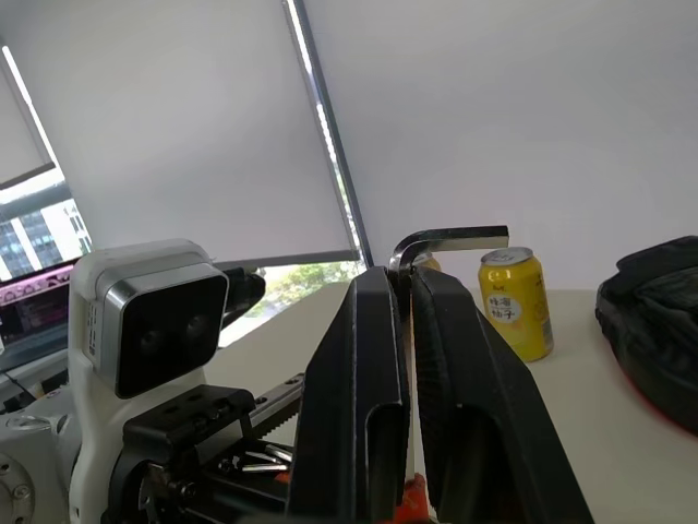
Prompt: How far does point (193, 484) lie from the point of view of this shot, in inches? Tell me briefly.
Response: The distance from the camera to point (193, 484) is 5.3 in.

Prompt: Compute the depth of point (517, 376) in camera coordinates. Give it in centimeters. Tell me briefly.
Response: From where the picture was taken, point (517, 376) is about 6.5 cm away.

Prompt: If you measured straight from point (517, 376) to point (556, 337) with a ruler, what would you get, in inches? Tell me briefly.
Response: The distance separating point (517, 376) and point (556, 337) is roughly 18.2 in.

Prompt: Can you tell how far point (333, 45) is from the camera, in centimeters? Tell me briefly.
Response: Along the camera's viewing axis, point (333, 45) is 85.4 cm out.

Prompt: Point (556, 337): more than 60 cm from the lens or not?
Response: Nope.

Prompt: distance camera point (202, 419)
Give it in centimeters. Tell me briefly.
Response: The range from the camera to point (202, 419) is 14.5 cm.

